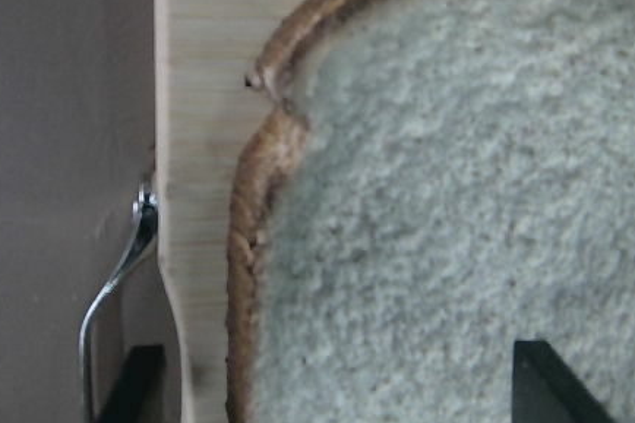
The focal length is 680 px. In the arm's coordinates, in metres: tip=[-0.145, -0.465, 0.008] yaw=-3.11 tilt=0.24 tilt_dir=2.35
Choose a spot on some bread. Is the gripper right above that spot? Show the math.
Bread: at (479, 169)
Where the gripper would land: (336, 371)
Offset right in the image: about 0.026 m
Offset up in the image: about 0.053 m
Image right, in the arm's axes = (cos(yaw), sin(yaw)) = (cos(-3.11), sin(-3.11)) = (-1.000, -0.032)
Image up, in the arm's axes = (-sin(yaw), cos(yaw)) = (0.032, -1.000)
Move = offset right * image right + offset up * image up = 0.026 * (-1.000, -0.032) + 0.053 * (0.032, -1.000) = (-0.024, -0.054) m
New position = tip + move = (-0.145, -0.465) + (-0.024, -0.054) = (-0.169, -0.519) m
Distance to move = sqrt((-0.024)^2 + (-0.054)^2) = 0.059 m
Lined up (within 0.02 m)? 0.059 >= 0.02, so no
